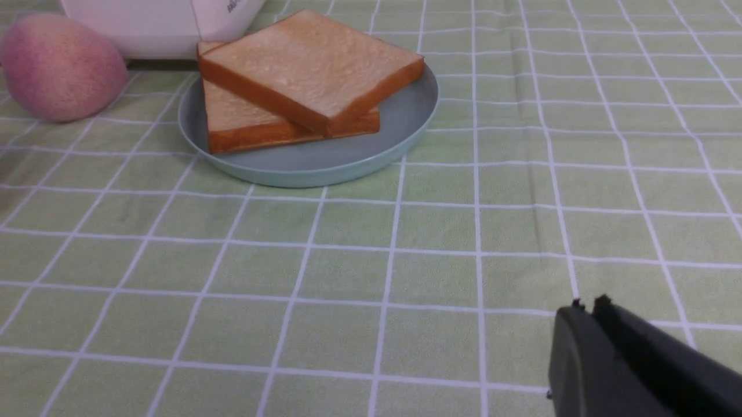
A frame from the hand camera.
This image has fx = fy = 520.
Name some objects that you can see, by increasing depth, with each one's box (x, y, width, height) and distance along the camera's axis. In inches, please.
1. bread slice: [198, 42, 182, 112]; 13.5 in
2. bread slice: [201, 10, 223, 127]; 14.3 in
3. pink peach: [0, 14, 129, 108]; 14.4 in
4. gray plate: [179, 65, 260, 123]; 15.2 in

